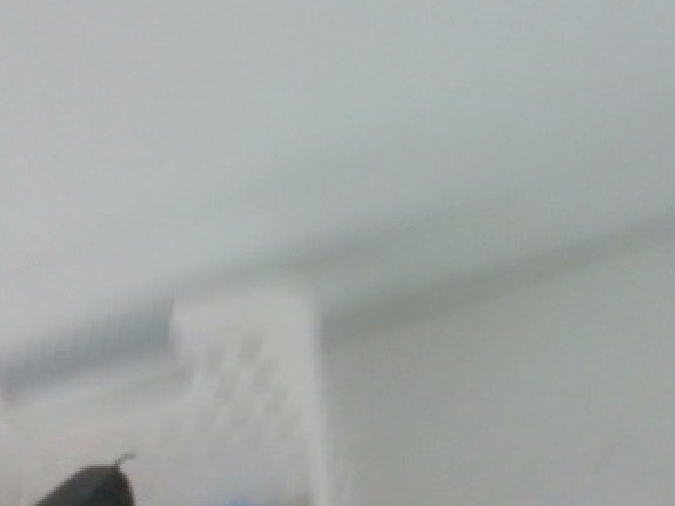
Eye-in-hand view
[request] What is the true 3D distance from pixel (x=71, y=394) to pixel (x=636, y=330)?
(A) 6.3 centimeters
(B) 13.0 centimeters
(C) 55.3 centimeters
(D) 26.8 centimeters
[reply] (D)
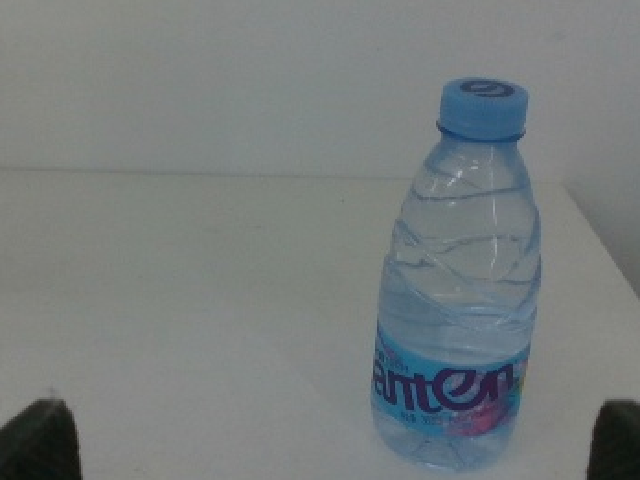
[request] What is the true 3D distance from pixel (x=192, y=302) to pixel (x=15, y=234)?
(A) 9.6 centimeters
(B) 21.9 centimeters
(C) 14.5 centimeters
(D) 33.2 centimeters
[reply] (C)
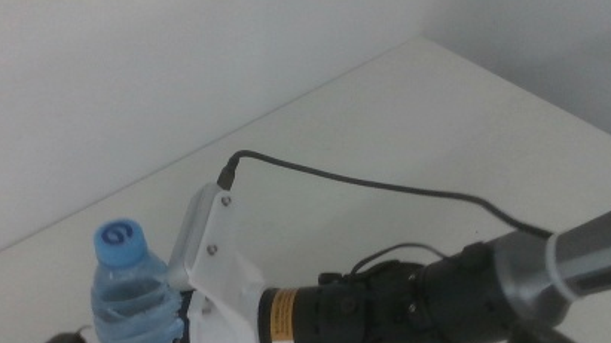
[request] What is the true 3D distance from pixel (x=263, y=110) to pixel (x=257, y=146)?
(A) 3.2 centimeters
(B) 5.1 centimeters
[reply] (B)
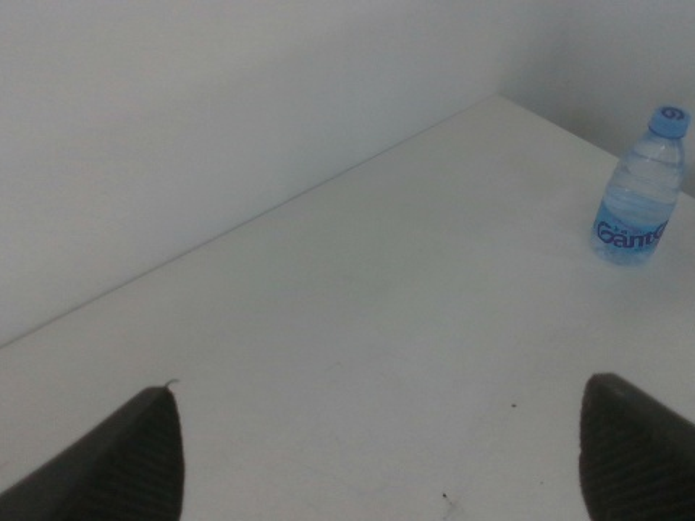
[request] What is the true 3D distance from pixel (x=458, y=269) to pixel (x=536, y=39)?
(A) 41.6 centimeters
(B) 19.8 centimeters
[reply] (A)
